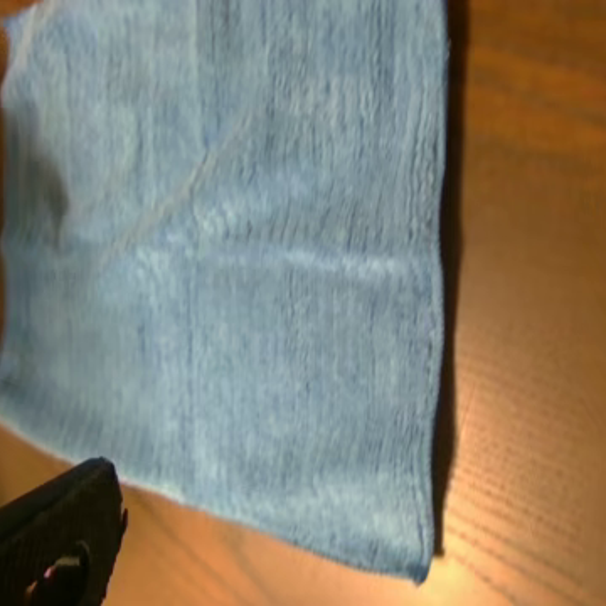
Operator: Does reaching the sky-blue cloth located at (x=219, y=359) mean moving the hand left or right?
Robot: left
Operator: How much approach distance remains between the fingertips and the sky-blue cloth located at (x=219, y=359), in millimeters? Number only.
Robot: 177
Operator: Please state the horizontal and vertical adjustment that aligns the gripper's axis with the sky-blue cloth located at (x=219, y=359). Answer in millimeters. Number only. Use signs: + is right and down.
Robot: (-76, 77)
